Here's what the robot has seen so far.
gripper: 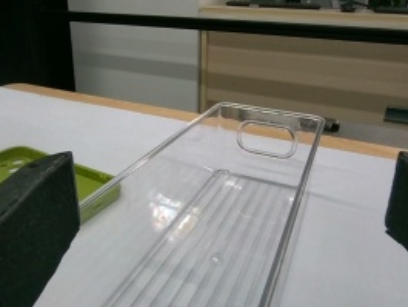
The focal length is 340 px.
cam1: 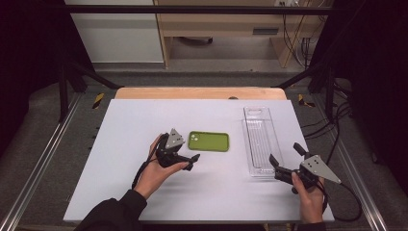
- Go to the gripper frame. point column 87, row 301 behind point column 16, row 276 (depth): 12.4 centimeters.
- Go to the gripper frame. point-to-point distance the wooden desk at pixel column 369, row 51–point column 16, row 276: 142.8 centimeters.
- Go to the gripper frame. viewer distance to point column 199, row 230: 26.0 centimeters.
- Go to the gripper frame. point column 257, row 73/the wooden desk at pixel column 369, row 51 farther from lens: Point column 257, row 73.
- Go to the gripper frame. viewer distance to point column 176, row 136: 24.5 centimeters.
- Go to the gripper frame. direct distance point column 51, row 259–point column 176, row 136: 17.1 centimeters.
